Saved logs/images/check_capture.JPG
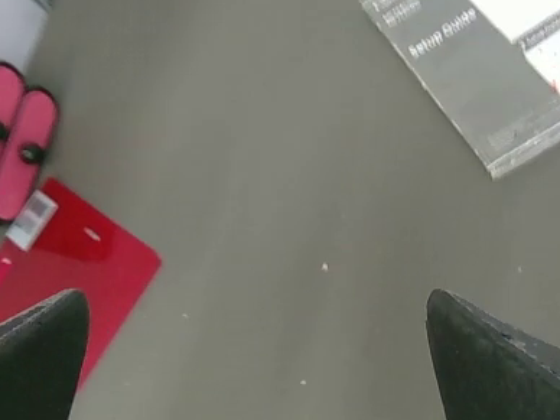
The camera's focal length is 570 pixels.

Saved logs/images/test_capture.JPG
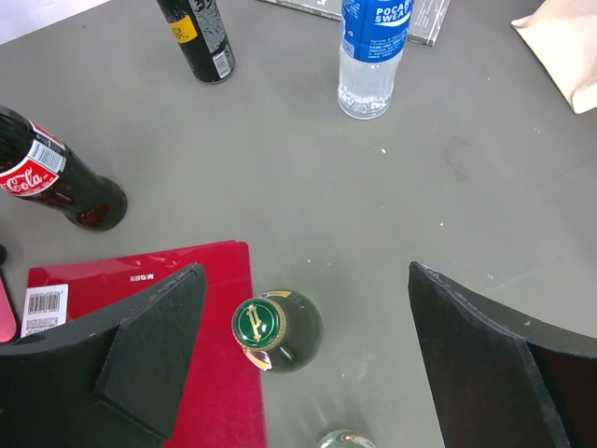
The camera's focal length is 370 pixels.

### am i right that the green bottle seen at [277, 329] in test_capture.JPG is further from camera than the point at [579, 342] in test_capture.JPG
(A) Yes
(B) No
(A)

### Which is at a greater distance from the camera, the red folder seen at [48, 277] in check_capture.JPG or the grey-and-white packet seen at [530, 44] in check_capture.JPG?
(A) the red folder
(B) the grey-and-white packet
(A)

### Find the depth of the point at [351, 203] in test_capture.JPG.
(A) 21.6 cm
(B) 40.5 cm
(B)

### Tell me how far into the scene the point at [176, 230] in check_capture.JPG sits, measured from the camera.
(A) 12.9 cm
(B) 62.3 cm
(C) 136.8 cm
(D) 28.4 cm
(B)

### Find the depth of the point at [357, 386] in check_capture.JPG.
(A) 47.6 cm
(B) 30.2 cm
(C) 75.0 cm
(A)

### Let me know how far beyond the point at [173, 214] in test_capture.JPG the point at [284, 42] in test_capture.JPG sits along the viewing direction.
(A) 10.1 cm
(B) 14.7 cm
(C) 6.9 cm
(C)

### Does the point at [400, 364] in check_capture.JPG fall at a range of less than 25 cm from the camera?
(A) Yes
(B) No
(B)

